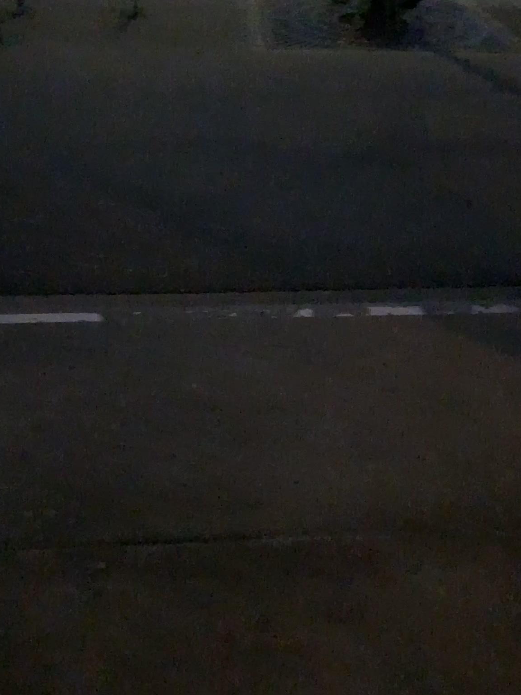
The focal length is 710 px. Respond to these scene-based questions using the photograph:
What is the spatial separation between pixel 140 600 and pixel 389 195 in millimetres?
2509

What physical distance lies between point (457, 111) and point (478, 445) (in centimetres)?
327

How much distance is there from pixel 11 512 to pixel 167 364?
0.64m

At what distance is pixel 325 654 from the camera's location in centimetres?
142

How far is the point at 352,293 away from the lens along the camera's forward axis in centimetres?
254

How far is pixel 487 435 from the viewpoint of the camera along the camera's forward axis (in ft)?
6.27

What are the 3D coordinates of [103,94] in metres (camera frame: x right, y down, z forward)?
(-1.02, -1.65, 4.64)

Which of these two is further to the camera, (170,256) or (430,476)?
(170,256)

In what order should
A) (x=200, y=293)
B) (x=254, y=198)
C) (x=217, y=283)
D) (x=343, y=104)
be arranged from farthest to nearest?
(x=343, y=104), (x=254, y=198), (x=217, y=283), (x=200, y=293)

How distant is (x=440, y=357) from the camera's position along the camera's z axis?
2183 mm

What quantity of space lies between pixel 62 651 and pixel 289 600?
0.46 m

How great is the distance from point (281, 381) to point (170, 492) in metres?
0.50

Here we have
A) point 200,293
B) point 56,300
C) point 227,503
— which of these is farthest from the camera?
point 200,293

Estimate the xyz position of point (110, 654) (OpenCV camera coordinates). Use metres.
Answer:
(-0.29, 0.60, 1.43)

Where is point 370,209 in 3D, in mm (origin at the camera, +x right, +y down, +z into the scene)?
(519, -657, 3361)

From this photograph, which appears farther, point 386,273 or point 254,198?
point 254,198

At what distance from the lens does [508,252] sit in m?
3.04

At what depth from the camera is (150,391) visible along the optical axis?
6.75 feet

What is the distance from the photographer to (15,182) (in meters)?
3.54

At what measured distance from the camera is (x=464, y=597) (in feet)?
5.00

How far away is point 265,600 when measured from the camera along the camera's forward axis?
4.99ft

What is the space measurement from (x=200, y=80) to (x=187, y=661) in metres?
4.31

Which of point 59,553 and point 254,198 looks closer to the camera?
point 59,553
